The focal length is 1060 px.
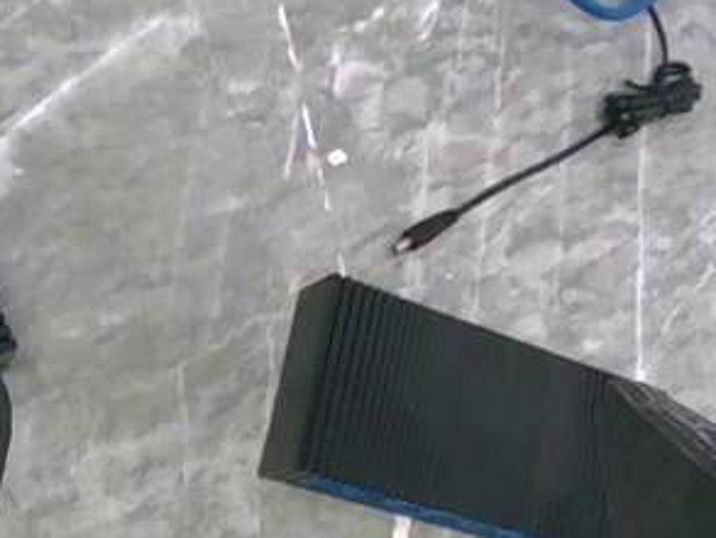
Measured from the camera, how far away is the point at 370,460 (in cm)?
33.3

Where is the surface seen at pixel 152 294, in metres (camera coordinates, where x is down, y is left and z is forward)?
(0.008, 0.067, 0.344)

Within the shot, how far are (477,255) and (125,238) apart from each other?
0.14 metres

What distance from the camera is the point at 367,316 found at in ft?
1.14

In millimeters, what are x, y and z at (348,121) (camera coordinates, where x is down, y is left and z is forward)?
(-55, 4, 395)

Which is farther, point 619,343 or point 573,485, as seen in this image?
point 619,343

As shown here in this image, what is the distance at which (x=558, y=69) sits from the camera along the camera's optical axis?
0.45 m

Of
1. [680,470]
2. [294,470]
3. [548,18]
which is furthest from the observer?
[548,18]

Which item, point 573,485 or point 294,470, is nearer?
point 294,470

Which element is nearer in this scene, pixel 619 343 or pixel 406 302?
pixel 406 302

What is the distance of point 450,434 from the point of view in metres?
0.35

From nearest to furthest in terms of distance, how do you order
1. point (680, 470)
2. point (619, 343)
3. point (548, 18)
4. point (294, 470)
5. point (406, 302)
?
point (680, 470) < point (294, 470) < point (406, 302) < point (619, 343) < point (548, 18)

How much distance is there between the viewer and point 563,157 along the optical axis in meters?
0.43

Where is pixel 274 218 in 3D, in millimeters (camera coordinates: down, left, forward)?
(-18, 29, 371)

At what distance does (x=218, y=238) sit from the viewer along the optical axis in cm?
36.0

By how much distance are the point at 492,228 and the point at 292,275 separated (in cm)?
8.9

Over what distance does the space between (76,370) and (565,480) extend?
0.551ft

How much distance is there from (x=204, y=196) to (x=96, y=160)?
0.04 m

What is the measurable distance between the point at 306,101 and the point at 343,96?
0.052ft

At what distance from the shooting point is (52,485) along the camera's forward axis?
1.033ft

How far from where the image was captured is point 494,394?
0.36 meters

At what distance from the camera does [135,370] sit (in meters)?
0.34

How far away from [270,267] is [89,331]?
0.219ft
